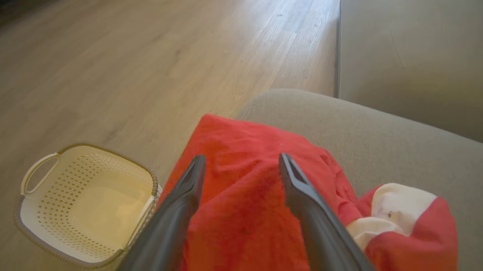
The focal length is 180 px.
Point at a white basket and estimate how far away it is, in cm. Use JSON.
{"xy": [86, 203], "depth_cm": 52.8}
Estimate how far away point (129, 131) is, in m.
0.73
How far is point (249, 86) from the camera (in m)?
0.87
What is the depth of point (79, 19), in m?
1.12
